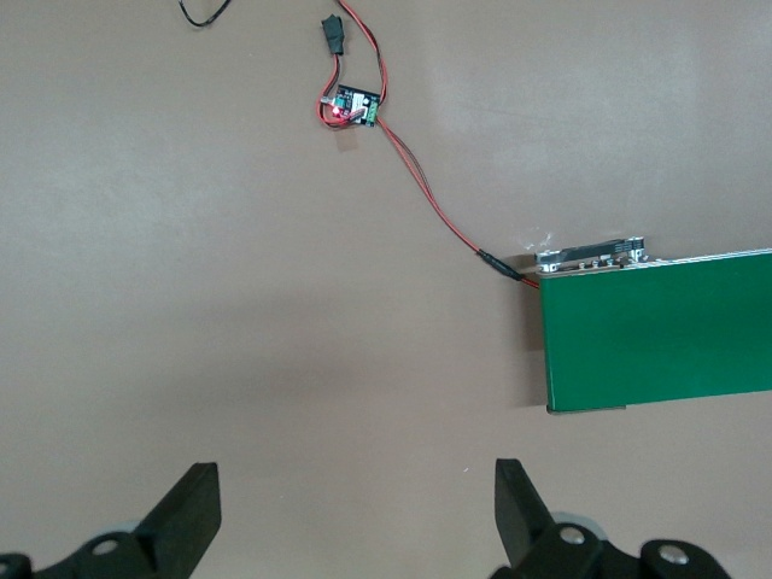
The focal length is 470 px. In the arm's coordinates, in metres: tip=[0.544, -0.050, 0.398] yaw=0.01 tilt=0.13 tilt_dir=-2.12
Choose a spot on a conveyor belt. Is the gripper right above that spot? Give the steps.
Conveyor belt: pixel (658, 326)
Where the gripper would land: (405, 278)
Gap right in the image ≈ 0.267 m
Gap up in the image ≈ -0.039 m
Image right, in the arm's axes = (cos(yaw), sin(yaw)) = (cos(0.01), sin(0.01)) = (1.000, 0.010)
Image up, in the arm's axes = (-sin(yaw), cos(yaw)) = (-0.010, 1.000)
Move = gap right × image right + gap up × image up = 0.267 × (1.000, 0.010) + (-0.039) × (-0.010, 1.000) = (0.267, -0.036) m
Target = tip + move = (0.544, -0.050) + (0.267, -0.036) = (0.811, -0.086) m
Length of the move = √(0.267² + (-0.036)²) = 0.269 m
Lined up (within 0.02 m)? 0.269 ≥ 0.02, so no
